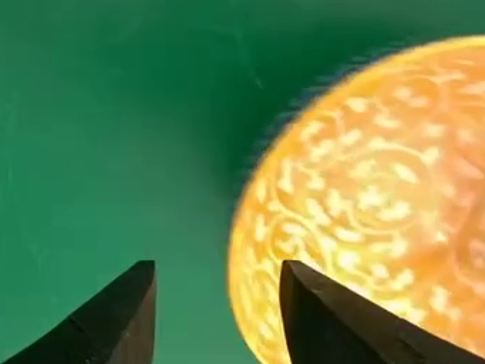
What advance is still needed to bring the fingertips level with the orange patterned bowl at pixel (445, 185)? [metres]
0.050 m
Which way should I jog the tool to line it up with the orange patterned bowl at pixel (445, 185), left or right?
right
